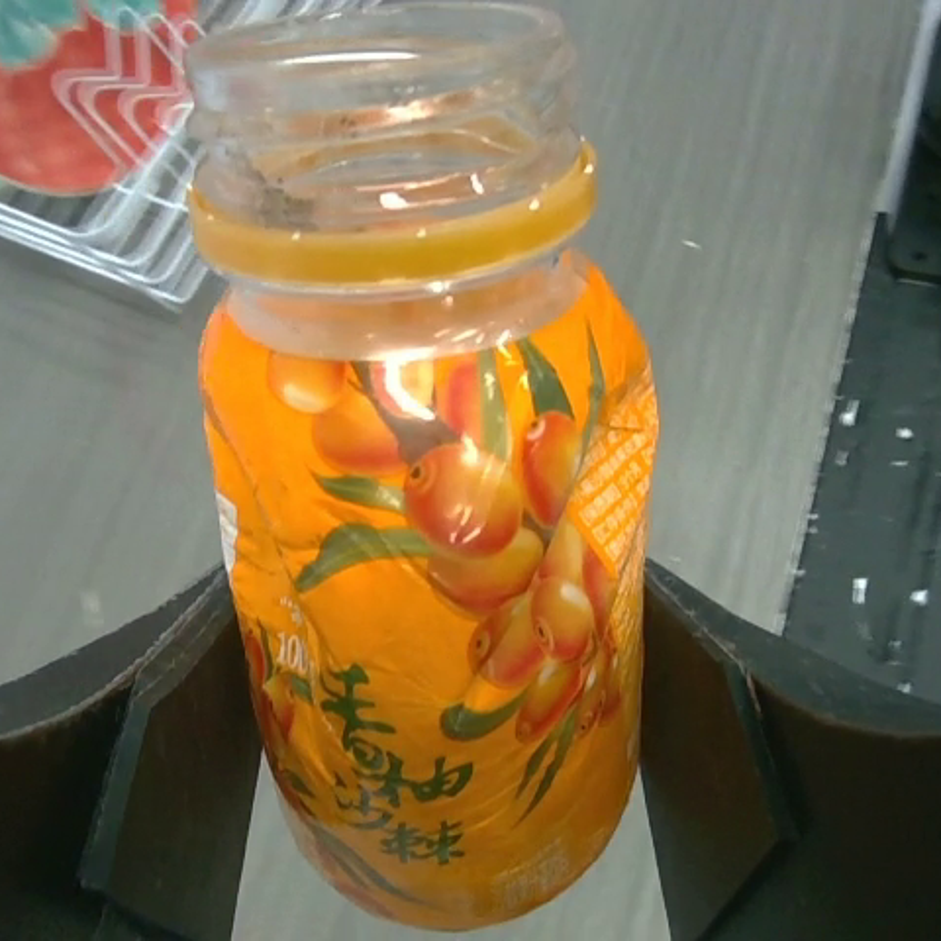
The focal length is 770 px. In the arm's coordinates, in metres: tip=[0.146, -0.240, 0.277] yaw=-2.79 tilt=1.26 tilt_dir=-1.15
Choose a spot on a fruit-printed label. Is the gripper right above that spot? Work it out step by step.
Fruit-printed label: at (436, 518)
Spot straight below the gripper: (448, 569)
Offset right in the image ~ 0.014 m
Offset up in the image ~ -0.011 m, after correcting for the viewing angle (in raw pixels, the point is above the landing spot)
Image right, in the arm's axes = (cos(yaw), sin(yaw)) = (cos(-2.79), sin(-2.79)) = (-0.939, -0.344)
Image up, in the arm's axes = (-sin(yaw), cos(yaw)) = (0.344, -0.939)
Move = offset right * image right + offset up * image up = 0.014 * (-0.939, -0.344) + (-0.011) * (0.344, -0.939) = (-0.017, 0.006) m
Goal = tip + move = (0.146, -0.240) + (-0.017, 0.006) = (0.129, -0.234) m
Distance to move = sqrt((-0.017)**2 + 0.006**2) = 0.018 m
Lined up (within 0.02 m)? 0.018 < 0.02, so yes
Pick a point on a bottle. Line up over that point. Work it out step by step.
Bottle: at (428, 377)
Spot straight below the gripper: (448, 569)
Offset right in the image ~ 0.014 m, after correcting for the viewing angle (in raw pixels, the point is left of the landing spot)
Offset up in the image ~ 0.001 m
Image right, in the arm's axes = (cos(yaw), sin(yaw)) = (cos(-2.79), sin(-2.79)) = (-0.939, -0.344)
Image up, in the arm's axes = (-sin(yaw), cos(yaw)) = (0.344, -0.939)
Move = offset right * image right + offset up * image up = 0.014 * (-0.939, -0.344) + 0.001 * (0.344, -0.939) = (-0.013, -0.006) m
Goal = tip + move = (0.146, -0.240) + (-0.013, -0.006) = (0.133, -0.246) m
Distance to move = sqrt((-0.013)**2 + (-0.006)**2) = 0.014 m
Lined up to begin with (within 0.02 m)? 0.014 < 0.02, so yes
